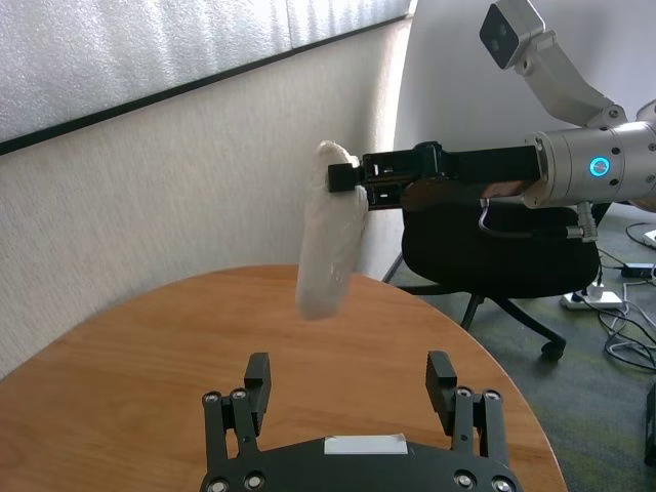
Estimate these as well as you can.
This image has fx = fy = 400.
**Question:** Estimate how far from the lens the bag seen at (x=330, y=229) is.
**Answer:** The bag seen at (x=330, y=229) lies at roughly 28.5cm from the camera.

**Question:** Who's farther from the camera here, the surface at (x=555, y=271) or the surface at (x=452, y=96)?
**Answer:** Comparing how far the surface at (x=555, y=271) and the surface at (x=452, y=96) are from the camera, the farther is the surface at (x=452, y=96).

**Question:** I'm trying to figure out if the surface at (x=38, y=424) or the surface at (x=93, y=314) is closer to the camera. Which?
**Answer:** Of the surface at (x=38, y=424) and the surface at (x=93, y=314), the camera is closer to the surface at (x=38, y=424).

